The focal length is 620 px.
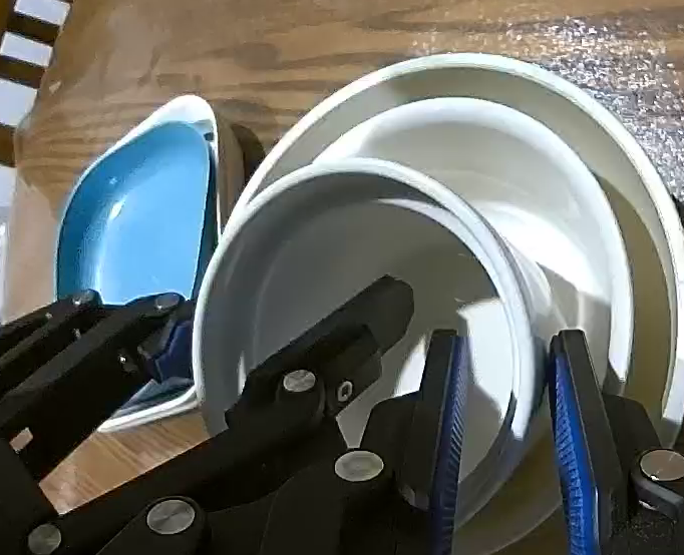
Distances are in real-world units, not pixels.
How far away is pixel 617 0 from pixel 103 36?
0.41 metres

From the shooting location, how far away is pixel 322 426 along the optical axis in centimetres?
11.6

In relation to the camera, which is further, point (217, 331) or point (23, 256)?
point (23, 256)

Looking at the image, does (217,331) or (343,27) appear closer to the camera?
(217,331)

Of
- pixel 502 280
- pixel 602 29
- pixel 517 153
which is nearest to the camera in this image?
pixel 502 280

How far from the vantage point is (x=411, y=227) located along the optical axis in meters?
0.15

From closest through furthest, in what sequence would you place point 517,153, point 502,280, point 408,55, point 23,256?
point 502,280, point 517,153, point 408,55, point 23,256

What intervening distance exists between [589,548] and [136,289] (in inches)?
10.72

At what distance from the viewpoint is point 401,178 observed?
122 millimetres

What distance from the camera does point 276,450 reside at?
0.11 m

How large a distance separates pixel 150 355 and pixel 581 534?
10.8cm

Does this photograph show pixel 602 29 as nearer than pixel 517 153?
No

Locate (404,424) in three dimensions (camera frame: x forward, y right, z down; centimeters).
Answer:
(9.5, 0.9, 2.3)

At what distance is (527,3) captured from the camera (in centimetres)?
20.8

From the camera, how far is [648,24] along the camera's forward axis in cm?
17.6

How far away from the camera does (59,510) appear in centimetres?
34.7

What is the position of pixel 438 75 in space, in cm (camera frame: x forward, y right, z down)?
(15.6, 2.5, -5.3)

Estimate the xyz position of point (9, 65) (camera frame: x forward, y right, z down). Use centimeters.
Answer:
(58.2, -37.9, -20.7)

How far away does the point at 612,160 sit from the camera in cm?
12.7

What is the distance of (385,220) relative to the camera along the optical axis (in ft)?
0.48

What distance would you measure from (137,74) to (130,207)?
0.12 meters

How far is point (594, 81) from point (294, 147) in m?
0.10

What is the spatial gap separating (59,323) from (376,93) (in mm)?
108
